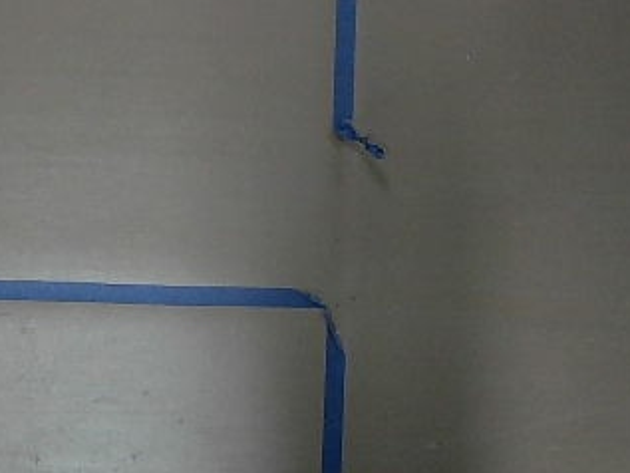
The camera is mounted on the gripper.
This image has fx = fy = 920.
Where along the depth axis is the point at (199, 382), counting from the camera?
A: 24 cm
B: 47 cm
B: 47 cm
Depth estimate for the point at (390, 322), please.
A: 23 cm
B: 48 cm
B: 48 cm
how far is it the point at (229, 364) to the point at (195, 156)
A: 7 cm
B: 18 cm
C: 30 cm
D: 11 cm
D: 11 cm
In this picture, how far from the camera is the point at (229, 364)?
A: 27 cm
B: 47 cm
B: 47 cm
